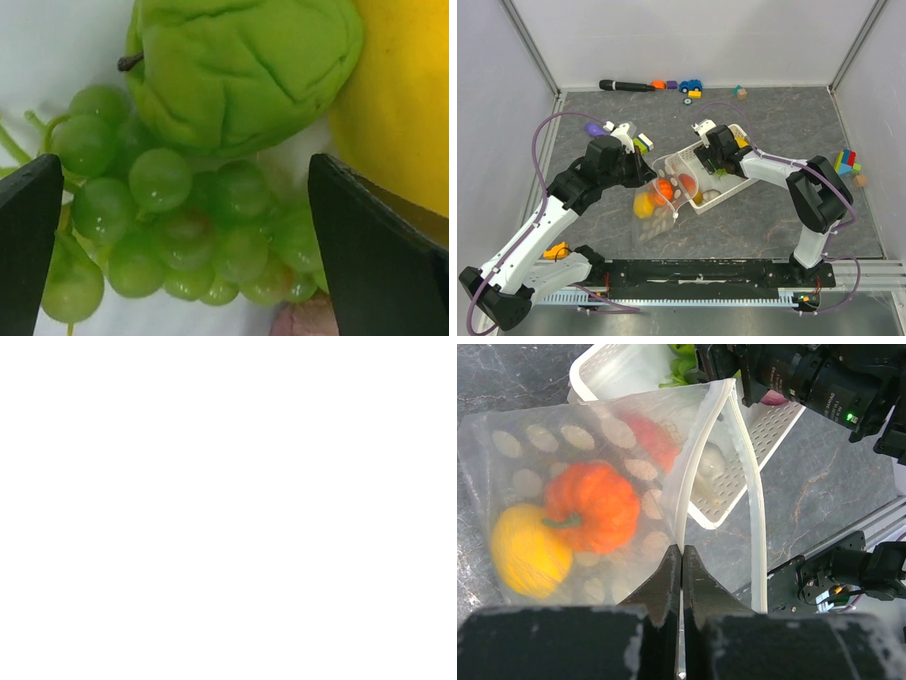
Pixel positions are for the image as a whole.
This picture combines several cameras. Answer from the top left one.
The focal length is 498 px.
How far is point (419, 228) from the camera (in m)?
0.088
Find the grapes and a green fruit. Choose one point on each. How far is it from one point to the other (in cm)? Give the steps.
Grapes: at (207, 246), depth ≈ 14.1 cm
Green fruit: at (240, 37), depth ≈ 12.3 cm
Difference in the image plane ≈ 5.7 cm
Depth difference = 14.1 - 12.3 = 1.8 cm
Total distance = sqrt(difference in the image plane^2 + depth difference^2) = sqrt(5.7^2 + 1.8^2) = 6.0 cm
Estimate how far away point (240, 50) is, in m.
0.123
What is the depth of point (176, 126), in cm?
13.5
